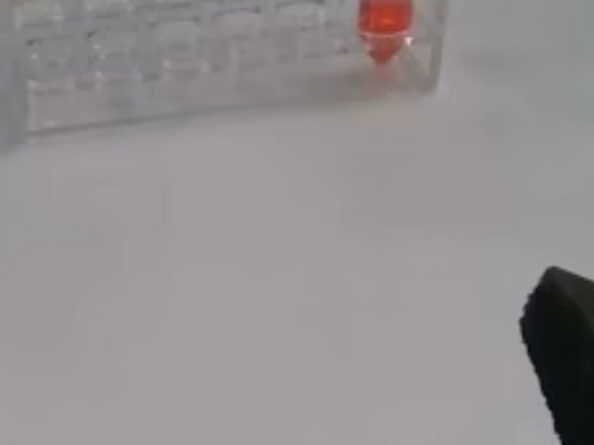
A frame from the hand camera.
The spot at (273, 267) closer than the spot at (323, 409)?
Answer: No
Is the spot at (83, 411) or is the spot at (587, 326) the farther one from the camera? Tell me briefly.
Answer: That would be the spot at (83, 411).
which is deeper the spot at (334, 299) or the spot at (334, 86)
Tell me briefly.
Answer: the spot at (334, 86)
